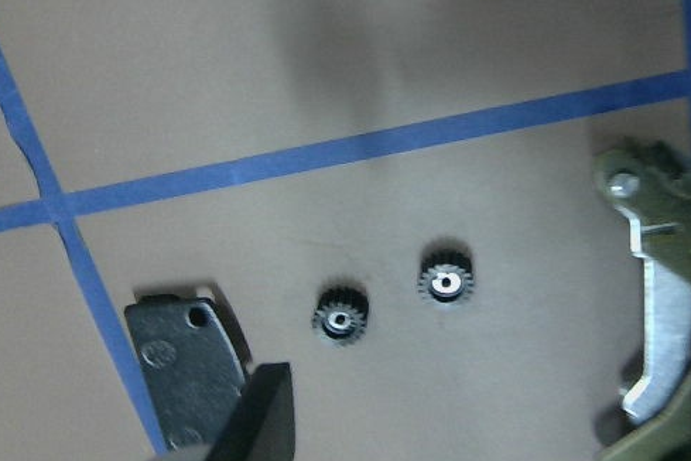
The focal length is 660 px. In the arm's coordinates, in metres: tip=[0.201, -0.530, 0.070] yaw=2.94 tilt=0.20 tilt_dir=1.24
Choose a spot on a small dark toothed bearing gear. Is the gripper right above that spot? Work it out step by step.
Small dark toothed bearing gear: at (341, 313)
Spot straight below the gripper: (478, 222)
Offset right in the image ≈ -0.053 m
Offset up in the image ≈ -0.035 m
Image right, in the arm's axes = (cos(yaw), sin(yaw)) = (cos(2.94), sin(2.94)) = (-0.980, 0.200)
Image up, in the arm's axes = (-sin(yaw), cos(yaw)) = (-0.200, -0.980)
Move = offset right · image right + offset up · image up = -0.053 · (-0.980, 0.200) + (-0.035) · (-0.200, -0.980) = (0.059, 0.024) m
Target = tip + move = (0.201, -0.530) + (0.059, 0.024) = (0.260, -0.506) m
Length of the move = √(0.059² + 0.024²) = 0.064 m
Lined up (within 0.02 m)? 0.064 ≥ 0.02, so no
